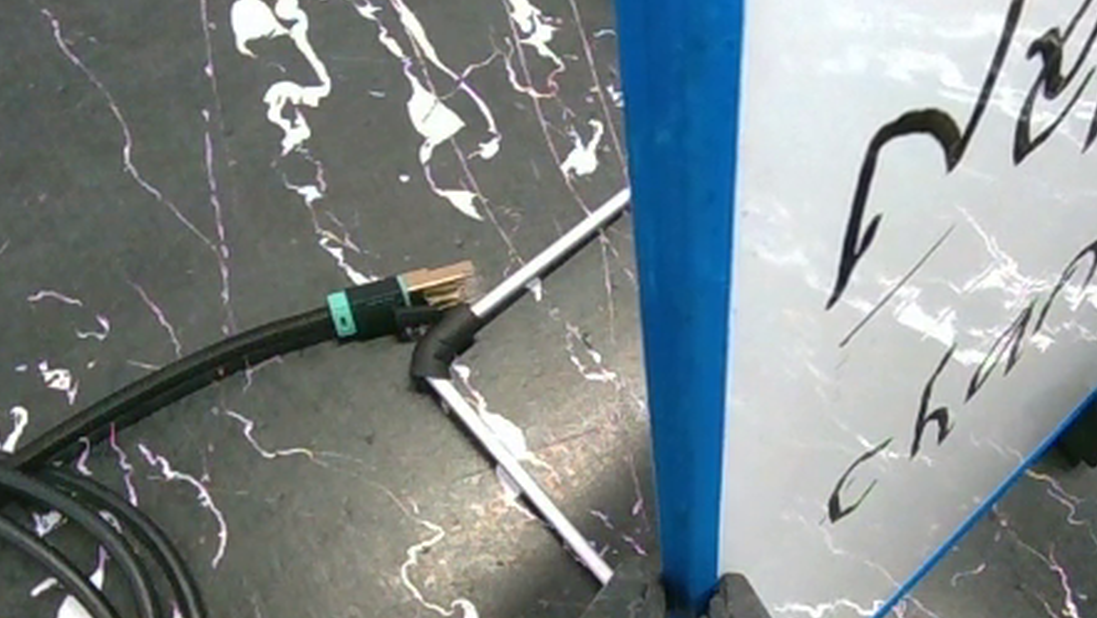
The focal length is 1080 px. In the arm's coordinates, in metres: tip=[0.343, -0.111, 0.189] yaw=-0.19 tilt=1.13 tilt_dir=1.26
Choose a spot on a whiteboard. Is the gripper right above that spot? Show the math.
Whiteboard: pixel (1051, 23)
Spot straight below the gripper: (683, 584)
Offset right in the image: about 0.016 m
Offset up in the image: about 0.043 m
Image right, in the arm's axes = (cos(yaw), sin(yaw)) = (cos(-0.19), sin(-0.19)) = (0.982, -0.189)
Image up, in the arm's axes = (-sin(yaw), cos(yaw)) = (0.189, 0.982)
Move = offset right * image right + offset up * image up = 0.016 * (0.982, -0.189) + 0.043 * (0.189, 0.982) = (0.024, 0.039) m
Target = tip + move = (0.343, -0.111) + (0.024, 0.039) = (0.367, -0.072) m
Length of the move = sqrt(0.024^2 + 0.039^2) = 0.046 m
Lined up (within 0.02 m)? 0.046 >= 0.02, so no
